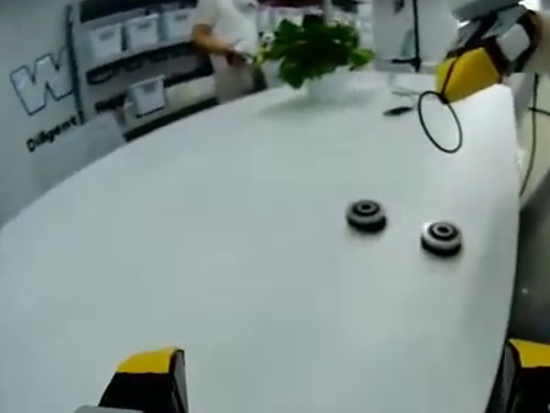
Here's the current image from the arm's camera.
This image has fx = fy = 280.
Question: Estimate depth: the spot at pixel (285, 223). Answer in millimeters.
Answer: About 332 mm

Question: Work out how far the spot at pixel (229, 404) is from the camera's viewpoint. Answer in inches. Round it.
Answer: About 6 in

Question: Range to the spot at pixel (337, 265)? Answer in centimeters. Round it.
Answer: About 25 cm

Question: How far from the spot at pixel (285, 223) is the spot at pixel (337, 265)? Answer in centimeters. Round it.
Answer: About 10 cm

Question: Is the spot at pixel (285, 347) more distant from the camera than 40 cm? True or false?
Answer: False

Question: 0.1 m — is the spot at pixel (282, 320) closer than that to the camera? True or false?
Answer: False

